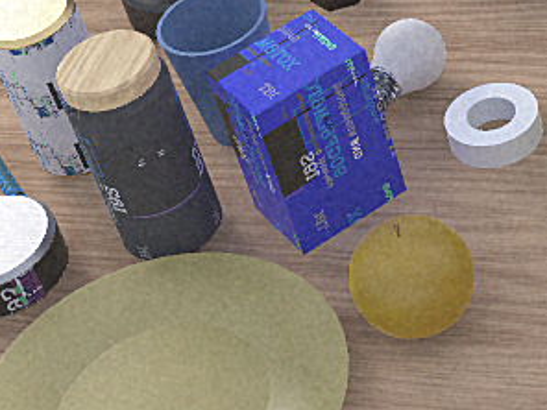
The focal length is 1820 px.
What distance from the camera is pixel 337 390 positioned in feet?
3.351

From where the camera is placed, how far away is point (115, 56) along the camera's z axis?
1085 millimetres

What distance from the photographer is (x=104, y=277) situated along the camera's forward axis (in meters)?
1.140

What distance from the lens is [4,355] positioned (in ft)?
3.651

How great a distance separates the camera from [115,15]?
54.17 inches

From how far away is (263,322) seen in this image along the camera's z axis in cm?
108.5

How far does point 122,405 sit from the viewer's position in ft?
3.517
